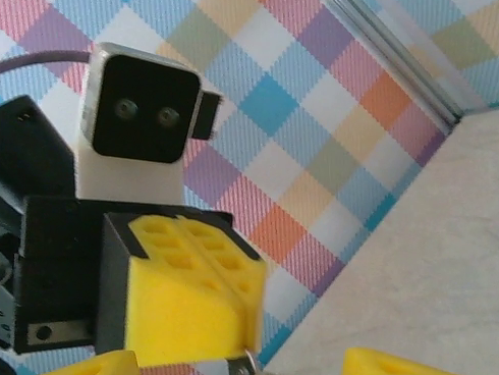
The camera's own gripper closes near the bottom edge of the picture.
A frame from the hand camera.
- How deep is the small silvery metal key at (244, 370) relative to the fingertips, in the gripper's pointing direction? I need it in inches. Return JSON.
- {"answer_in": 0.6}
